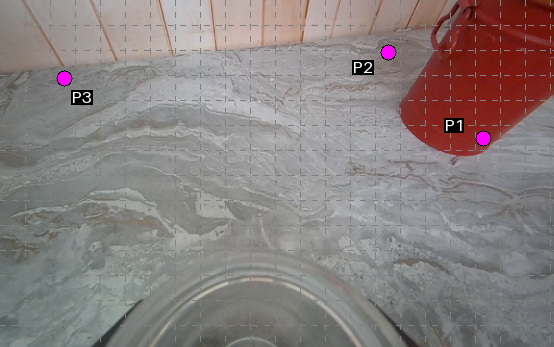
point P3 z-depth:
255 mm
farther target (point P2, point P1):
point P2
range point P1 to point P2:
181 mm
